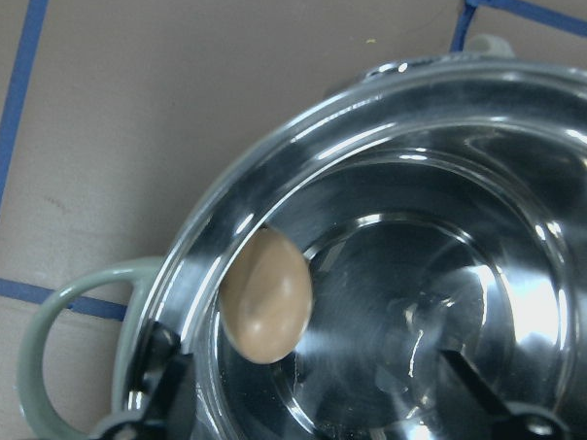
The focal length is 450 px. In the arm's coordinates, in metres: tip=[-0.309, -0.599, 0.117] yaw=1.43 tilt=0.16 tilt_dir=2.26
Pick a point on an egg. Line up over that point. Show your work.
Egg: at (266, 287)
Going straight down, the gripper lands at: (296, 336)
Error right in the image ≈ -0.014 m
Error up in the image ≈ 0.023 m
Image right, in the arm's axes = (cos(yaw), sin(yaw)) = (cos(1.43), sin(1.43)) = (0.140, 0.990)
Image up, in the arm's axes = (-sin(yaw), cos(yaw)) = (-0.990, 0.140)
Move = error right × image right + error up × image up = -0.014 × (0.140, 0.990) + 0.023 × (-0.990, 0.140) = (-0.025, -0.011) m
Target = tip + move = (-0.309, -0.599) + (-0.025, -0.011) = (-0.334, -0.610) m
Distance to move = √((-0.025)² + (-0.011)²) = 0.027 m
Already lined up (within 0.02 m)? 0.027 ≥ 0.02, so no
